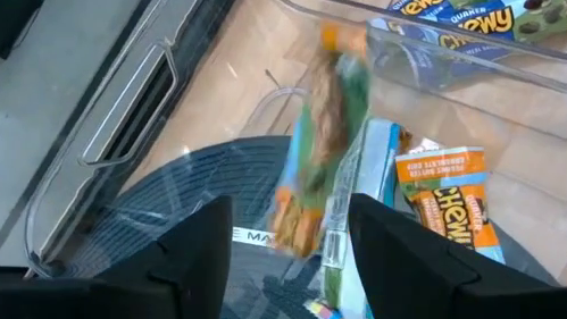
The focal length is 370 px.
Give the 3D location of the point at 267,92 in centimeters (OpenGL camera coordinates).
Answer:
(-1.2, 4.9, -26.9)

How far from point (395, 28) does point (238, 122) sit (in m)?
0.124

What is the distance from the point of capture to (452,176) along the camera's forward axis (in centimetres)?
18.8

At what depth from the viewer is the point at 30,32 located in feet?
7.487

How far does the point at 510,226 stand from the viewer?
189 millimetres

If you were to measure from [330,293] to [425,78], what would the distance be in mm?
133

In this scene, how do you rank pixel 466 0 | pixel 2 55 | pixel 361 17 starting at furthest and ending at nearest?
pixel 2 55
pixel 361 17
pixel 466 0

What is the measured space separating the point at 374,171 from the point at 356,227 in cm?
10.8

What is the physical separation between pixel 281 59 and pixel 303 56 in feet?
0.059

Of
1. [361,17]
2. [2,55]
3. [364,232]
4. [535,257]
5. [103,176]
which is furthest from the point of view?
[2,55]

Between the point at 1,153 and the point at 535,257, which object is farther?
the point at 1,153

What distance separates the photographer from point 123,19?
194.0 cm

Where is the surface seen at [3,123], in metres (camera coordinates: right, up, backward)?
(-1.693, 0.219, -2.097)

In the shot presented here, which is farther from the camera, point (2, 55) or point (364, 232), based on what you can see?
point (2, 55)

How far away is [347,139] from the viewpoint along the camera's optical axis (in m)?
0.219

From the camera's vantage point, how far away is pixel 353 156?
215mm

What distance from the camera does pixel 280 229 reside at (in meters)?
0.219

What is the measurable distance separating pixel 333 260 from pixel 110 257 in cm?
17.6

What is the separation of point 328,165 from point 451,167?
0.208 ft

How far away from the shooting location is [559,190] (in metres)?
0.186

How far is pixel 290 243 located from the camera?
0.702 feet

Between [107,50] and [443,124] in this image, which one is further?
[107,50]

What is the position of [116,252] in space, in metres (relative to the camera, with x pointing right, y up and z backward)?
(-0.127, -0.071, -0.272)
